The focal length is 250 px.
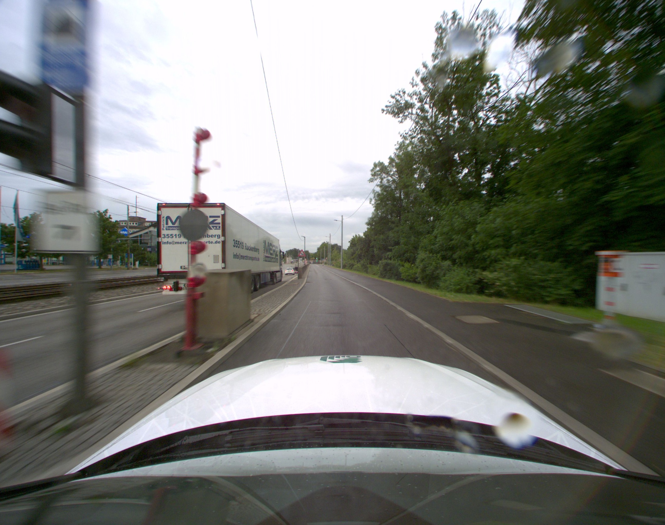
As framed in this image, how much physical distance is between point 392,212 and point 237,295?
1095 inches

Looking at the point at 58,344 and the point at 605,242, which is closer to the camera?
the point at 58,344

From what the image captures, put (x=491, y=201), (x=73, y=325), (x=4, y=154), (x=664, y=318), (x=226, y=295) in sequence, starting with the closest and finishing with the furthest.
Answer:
(x=4, y=154), (x=226, y=295), (x=664, y=318), (x=73, y=325), (x=491, y=201)

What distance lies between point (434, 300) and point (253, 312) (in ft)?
21.1

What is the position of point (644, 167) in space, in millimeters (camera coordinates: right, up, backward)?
(7667, 2293, -6201)

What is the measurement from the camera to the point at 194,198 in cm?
472

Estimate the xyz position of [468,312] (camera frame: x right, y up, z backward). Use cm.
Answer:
(377, -147, -717)

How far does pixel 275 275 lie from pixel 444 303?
50.5 feet

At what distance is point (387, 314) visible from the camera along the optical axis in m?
7.33

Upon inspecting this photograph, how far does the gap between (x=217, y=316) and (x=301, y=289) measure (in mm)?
9465

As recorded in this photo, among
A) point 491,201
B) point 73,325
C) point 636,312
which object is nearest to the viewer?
point 636,312

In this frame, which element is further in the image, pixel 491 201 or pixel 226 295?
pixel 491 201

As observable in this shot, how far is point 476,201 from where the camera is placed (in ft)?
60.1

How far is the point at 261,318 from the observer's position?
672cm

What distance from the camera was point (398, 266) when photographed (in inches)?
892

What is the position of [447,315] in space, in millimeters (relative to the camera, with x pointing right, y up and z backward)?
(2994, -1464, -6770)

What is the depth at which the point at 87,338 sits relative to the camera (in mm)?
5708

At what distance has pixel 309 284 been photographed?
18.7 meters

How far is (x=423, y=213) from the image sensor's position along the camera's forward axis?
96.5 ft

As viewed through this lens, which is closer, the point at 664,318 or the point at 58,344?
the point at 58,344

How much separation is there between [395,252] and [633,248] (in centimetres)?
1796

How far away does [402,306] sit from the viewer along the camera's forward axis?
824 cm

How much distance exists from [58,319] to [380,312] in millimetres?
10310
